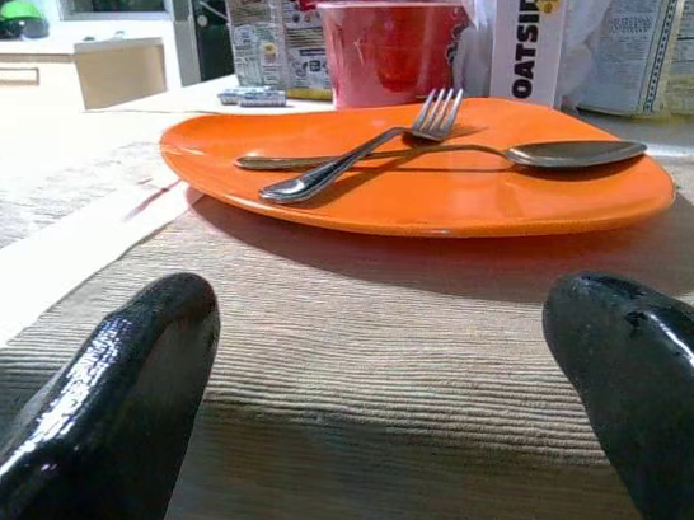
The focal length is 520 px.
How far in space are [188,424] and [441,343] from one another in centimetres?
6.0

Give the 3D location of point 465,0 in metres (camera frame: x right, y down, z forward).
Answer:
(0.082, -0.179, 0.357)

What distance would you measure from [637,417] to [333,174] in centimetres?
15.8

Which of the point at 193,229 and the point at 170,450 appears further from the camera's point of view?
the point at 193,229

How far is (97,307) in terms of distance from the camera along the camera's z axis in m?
0.140

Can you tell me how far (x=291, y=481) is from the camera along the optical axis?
0.109 m

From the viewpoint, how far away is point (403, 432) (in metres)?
0.100

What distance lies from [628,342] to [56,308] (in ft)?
0.445

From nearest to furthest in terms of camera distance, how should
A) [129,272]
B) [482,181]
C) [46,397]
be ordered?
[46,397] < [129,272] < [482,181]

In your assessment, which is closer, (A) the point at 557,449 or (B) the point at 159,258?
(A) the point at 557,449

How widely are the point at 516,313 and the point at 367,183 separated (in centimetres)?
10.5

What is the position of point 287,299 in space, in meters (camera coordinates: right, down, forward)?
(-0.016, 0.011, 0.141)

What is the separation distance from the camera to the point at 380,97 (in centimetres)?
39.2

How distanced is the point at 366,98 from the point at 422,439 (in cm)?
33.8

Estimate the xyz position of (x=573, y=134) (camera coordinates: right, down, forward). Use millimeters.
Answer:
(118, -65, 269)

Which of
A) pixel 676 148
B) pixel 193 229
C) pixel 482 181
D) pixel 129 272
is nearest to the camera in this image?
pixel 129 272

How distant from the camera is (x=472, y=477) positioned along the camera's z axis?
9.8 cm

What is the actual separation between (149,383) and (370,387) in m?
0.051

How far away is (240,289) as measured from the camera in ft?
0.482

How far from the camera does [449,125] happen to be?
0.300 metres

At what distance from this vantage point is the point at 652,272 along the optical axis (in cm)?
15.2

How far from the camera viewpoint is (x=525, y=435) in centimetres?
9.6

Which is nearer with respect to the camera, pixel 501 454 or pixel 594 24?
pixel 501 454
